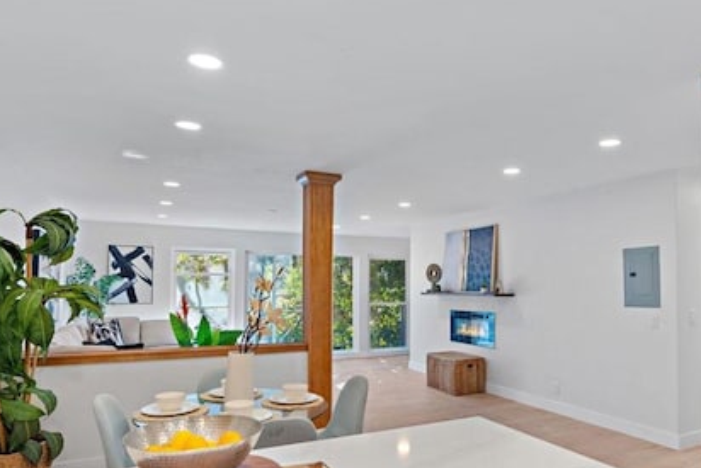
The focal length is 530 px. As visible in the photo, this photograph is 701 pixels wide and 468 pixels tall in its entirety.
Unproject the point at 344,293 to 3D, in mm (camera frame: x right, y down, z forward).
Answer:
(-77, 1125, 9936)

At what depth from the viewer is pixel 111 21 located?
215 centimetres

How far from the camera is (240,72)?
2.56m

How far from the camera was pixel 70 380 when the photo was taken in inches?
156

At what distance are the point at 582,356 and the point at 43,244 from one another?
4648 mm

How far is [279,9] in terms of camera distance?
1.99 meters

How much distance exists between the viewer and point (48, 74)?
269 cm

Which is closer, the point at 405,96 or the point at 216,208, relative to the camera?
the point at 405,96

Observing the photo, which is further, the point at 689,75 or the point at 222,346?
the point at 222,346

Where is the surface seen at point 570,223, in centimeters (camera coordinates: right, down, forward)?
(231, -11, 536)

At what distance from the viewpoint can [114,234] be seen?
8679mm

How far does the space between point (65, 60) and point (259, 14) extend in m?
1.03

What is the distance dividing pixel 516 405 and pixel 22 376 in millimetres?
4623

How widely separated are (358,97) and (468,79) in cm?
60

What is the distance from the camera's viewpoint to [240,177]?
195 inches

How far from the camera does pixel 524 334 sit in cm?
594

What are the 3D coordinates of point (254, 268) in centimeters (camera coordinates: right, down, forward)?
(-163, 62, 950)

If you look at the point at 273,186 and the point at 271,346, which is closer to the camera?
the point at 271,346

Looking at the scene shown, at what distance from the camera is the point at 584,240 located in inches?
204

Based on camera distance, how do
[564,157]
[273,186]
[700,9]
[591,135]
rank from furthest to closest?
[273,186]
[564,157]
[591,135]
[700,9]

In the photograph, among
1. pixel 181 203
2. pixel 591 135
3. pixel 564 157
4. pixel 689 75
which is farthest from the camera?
pixel 181 203

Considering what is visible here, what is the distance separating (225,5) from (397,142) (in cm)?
180

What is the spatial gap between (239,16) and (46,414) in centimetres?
257
